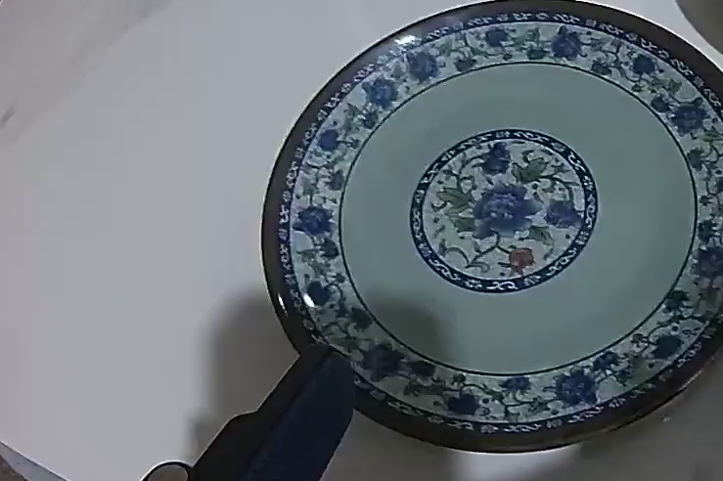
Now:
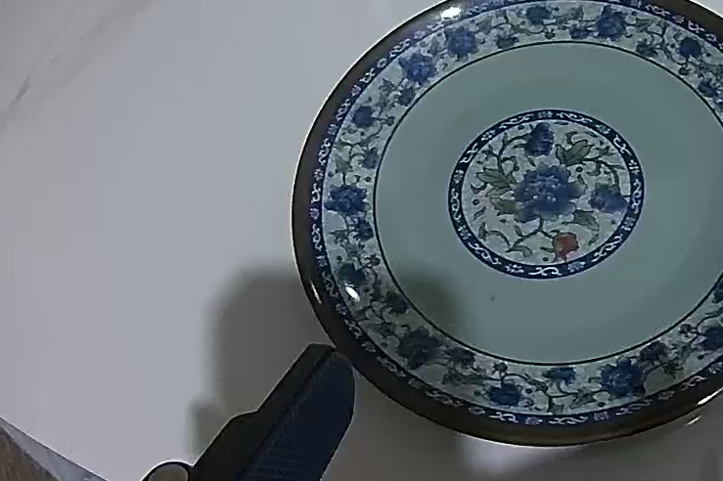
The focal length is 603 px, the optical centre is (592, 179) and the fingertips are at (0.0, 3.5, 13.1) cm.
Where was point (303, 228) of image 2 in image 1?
[272, 248]
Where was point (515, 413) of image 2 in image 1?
[471, 421]
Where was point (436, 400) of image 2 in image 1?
[398, 410]
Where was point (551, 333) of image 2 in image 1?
[507, 345]
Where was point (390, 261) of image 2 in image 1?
[355, 278]
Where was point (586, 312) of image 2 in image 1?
[541, 324]
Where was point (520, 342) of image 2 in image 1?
[478, 354]
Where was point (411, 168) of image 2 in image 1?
[375, 189]
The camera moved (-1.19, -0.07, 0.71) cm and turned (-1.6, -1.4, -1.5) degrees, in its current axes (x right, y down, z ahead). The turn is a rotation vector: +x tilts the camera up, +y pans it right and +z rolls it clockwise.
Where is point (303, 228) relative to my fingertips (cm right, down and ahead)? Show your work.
Same point in image 1: (272, 248)
Lens distortion: too large to triangulate
Depth ≈ 20.1 cm
Right of the camera ≈ -10.5 cm
Down from the camera ≈ 1.8 cm
Offset = (right, down, depth) − fingertips = (-10.5, 1.8, 20.1) − (0.0, 3.5, 13.1) = (-10.5, -1.7, 7.0) cm
If I closed now, would that point be between the fingertips? no
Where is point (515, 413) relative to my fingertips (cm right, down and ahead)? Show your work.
Same point in image 1: (471, 421)
Lens distortion: too large to triangulate
Depth ≈ 17.1 cm
Right of the camera ≈ -2.3 cm
Down from the camera ≈ 7.0 cm
Offset = (right, down, depth) − fingertips = (-2.3, 7.0, 17.1) − (0.0, 3.5, 13.1) = (-2.3, 3.5, 4.0) cm
If I closed now, would that point be between the fingertips? no
